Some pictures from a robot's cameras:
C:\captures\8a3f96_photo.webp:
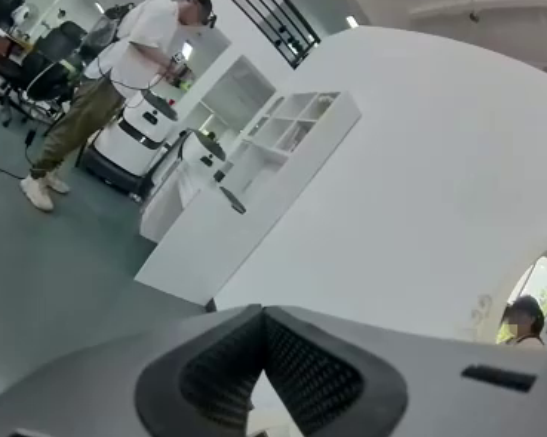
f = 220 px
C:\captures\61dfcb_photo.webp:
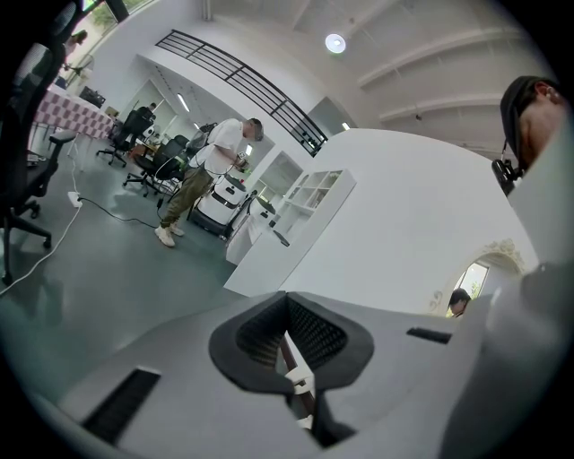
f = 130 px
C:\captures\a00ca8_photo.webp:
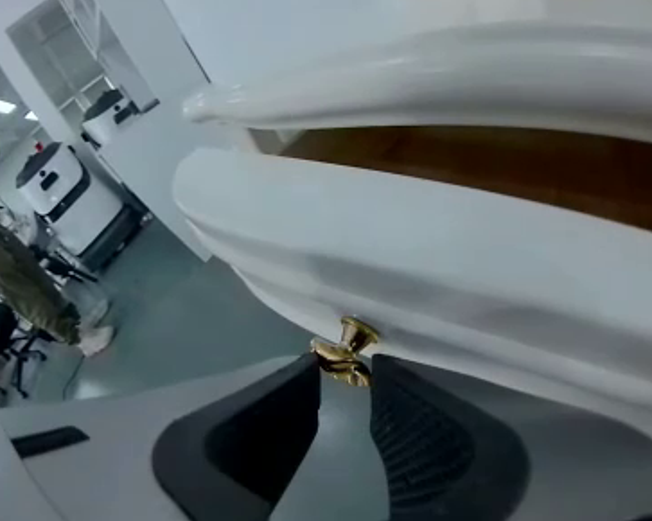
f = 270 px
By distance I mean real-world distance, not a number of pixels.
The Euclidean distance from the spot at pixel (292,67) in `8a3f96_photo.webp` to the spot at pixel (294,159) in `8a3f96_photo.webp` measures 2.69 meters.
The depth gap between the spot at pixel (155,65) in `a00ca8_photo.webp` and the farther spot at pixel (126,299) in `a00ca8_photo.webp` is 0.70 meters.
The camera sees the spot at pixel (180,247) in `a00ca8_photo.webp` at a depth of 1.65 meters.
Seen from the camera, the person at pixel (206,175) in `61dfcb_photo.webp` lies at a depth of 1.22 meters.
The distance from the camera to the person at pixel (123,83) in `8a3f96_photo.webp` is 0.98 meters.
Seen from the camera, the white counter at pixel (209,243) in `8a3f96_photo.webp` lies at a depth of 1.42 meters.
